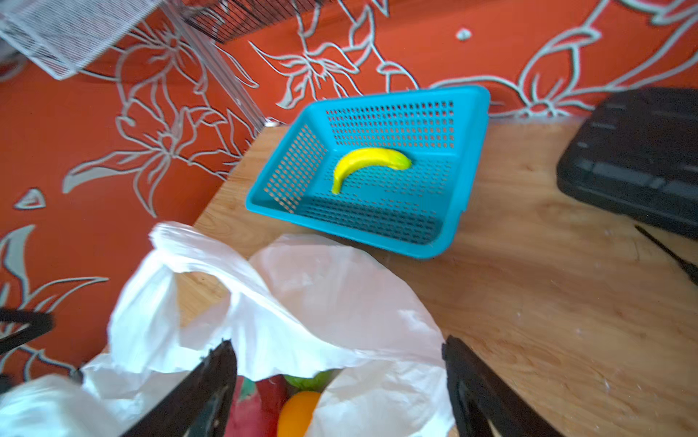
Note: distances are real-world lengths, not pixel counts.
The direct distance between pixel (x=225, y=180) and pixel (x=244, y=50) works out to 33 centimeters.
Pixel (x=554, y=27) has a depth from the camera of 33 centimeters.
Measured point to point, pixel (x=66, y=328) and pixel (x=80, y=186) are 29 centimeters apart.
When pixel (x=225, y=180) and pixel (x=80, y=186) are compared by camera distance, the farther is pixel (x=225, y=180).
